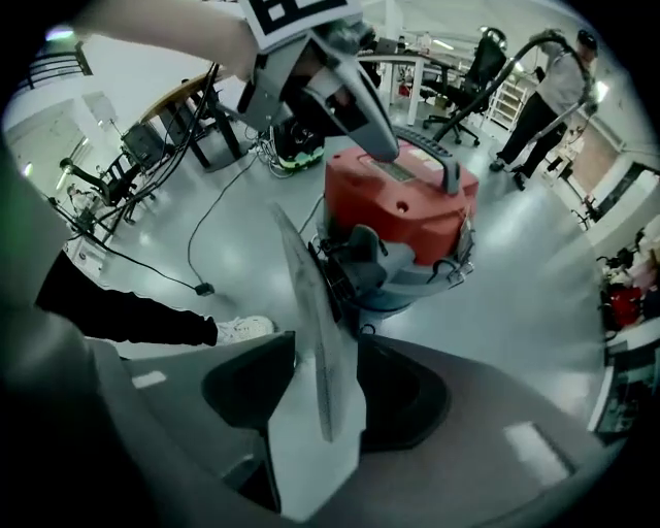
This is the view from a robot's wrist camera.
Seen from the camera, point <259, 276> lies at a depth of 0.576 m.
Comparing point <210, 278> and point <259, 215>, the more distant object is point <259, 215>.
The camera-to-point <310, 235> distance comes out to 0.643 m.
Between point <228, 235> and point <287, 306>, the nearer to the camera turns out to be point <287, 306>.
